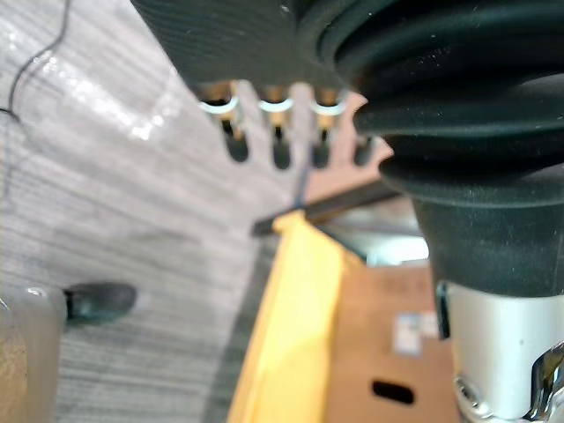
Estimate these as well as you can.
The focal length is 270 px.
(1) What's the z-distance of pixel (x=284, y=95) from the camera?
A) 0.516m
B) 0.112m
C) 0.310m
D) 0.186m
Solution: B) 0.112m
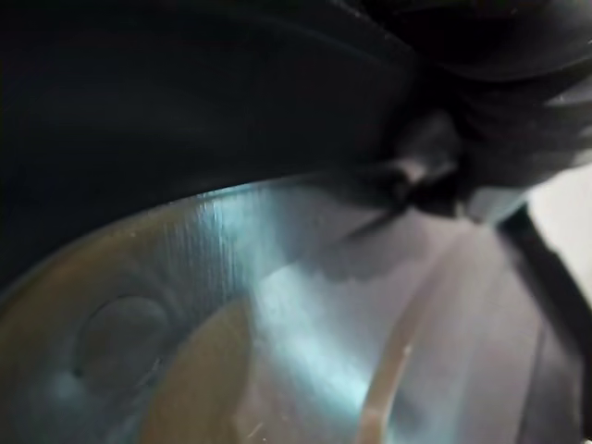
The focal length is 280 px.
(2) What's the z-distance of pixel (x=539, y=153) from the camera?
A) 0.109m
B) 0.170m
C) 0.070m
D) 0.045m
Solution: C) 0.070m
